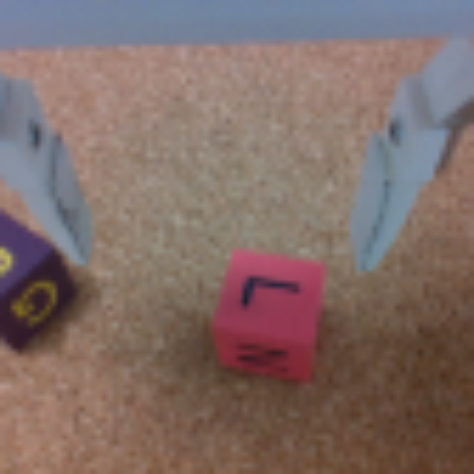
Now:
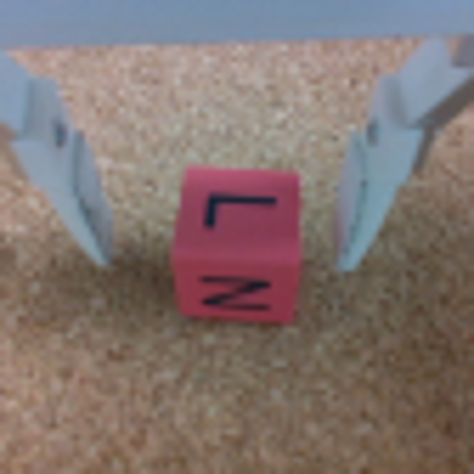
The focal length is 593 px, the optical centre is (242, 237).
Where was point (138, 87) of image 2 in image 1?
[214, 150]
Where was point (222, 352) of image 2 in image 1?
[250, 400]
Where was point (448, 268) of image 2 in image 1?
[453, 347]
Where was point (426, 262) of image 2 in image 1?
[434, 340]
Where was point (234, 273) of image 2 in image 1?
[259, 345]
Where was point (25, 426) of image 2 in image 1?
[96, 439]
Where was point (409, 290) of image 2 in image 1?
[414, 364]
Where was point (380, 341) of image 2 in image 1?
[381, 407]
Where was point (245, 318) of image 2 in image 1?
[271, 374]
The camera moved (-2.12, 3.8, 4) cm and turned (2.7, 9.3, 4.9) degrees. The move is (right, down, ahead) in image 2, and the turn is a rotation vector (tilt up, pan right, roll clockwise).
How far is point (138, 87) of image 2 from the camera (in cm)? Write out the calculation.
Match in image 1: (214, 150)
Lens distortion: small
Corrected for the turn = (214, 150) rotated by (-2.7, -9.3, -4.9) degrees = (110, 184)
Parallax in y = 184 − 87 = 97 px
Pixels from centre = 184 − 237 = -53 px
Depth = (focal length × move down − pixels from centre × move ahead) ÷ parallax = (593 × 3.8 − (-53) × 4) ÷ 97 = (2253.4 − (-212)) ÷ 97 = 2465.4 ÷ 97 = 25.4 cm
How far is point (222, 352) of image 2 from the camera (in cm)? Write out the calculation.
Match in image 1: (250, 400)
Lens distortion: small
Corrected for the turn = (250, 400) rotated by (-2.7, -9.3, -4.9) degrees = (168, 435)
Parallax in y = 435 − 352 = 83 px
Pixels from centre = 435 − 237 = 198 px
Depth = (focal length × move down − pixels from centre × move ahead) ÷ parallax = (593 × 3.8 − 198 × 4) ÷ 83 = (2253.4 − 792) ÷ 83 = 1461.4 ÷ 83 = 17.6 cm
